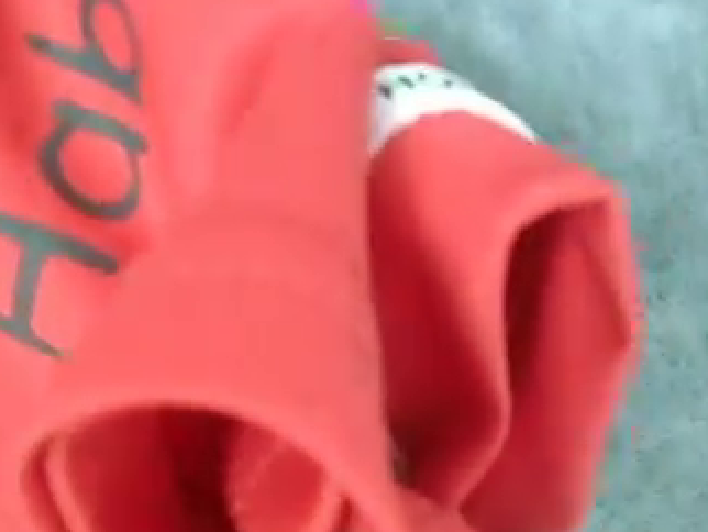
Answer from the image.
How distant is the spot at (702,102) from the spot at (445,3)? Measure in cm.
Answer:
roughly 4.5 cm
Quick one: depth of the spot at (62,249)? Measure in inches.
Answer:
4.9 in.
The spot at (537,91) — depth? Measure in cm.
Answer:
Somewhere near 14.9 cm.
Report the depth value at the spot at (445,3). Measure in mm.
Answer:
143 mm or so.
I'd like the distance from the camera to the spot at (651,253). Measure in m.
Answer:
Close to 0.160 m.
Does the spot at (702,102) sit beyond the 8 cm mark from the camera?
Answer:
yes
